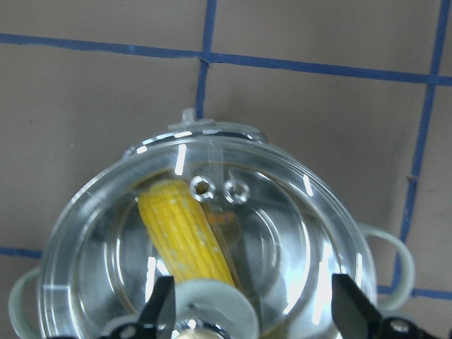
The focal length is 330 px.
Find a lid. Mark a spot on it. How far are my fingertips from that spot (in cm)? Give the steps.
Where the fingertips would meet: at (251, 287), depth ≈ 16.0 cm
Lid: at (284, 233), depth ≈ 28.4 cm
Ahead = object depth - fingertip depth = 28.4 - 16.0 = 12.4 cm
Right of the fingertips ≈ 3.8 cm
Down from the fingertips ≈ -0.2 cm
Straight-line distance = √(ahead² + right² + down²) = √(12.4² + 3.8² + (-0.2)²) = 13.0 cm
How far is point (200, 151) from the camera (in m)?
0.247
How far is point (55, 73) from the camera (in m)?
0.357
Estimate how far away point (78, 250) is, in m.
0.219
